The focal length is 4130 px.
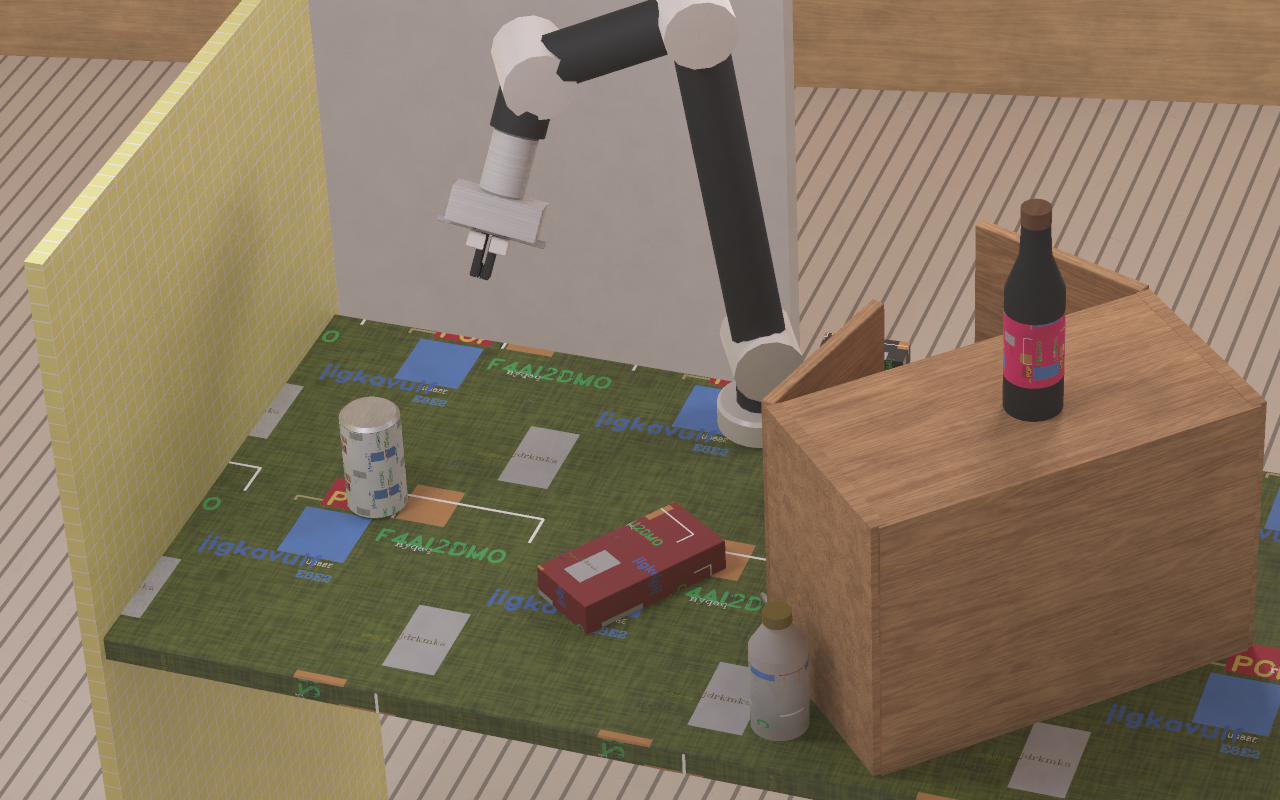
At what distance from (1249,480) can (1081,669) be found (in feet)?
0.831

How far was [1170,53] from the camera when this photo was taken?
259.78 inches

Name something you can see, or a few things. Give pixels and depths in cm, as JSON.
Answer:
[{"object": "bottle", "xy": [1034, 322], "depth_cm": 397.9}, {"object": "can", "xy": [373, 457], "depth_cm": 442.2}]

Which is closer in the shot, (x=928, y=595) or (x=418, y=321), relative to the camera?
(x=928, y=595)

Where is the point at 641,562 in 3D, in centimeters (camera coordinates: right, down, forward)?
(0.2, 17.0, 433.2)

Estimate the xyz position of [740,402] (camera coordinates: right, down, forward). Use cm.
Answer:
(11.1, 0.3, 455.4)

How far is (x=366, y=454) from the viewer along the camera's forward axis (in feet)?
14.501

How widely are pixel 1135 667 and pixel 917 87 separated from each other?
264.7 centimetres

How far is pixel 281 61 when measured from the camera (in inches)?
178.27

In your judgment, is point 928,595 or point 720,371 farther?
point 720,371

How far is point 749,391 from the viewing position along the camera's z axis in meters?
4.508

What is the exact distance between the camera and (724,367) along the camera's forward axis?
5799 millimetres

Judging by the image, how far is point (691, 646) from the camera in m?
4.275

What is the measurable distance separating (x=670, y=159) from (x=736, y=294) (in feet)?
3.913

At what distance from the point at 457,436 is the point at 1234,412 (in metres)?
0.958

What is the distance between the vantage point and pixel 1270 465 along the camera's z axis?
584.3 cm

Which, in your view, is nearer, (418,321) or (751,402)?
(751,402)

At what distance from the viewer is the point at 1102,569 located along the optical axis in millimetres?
4077
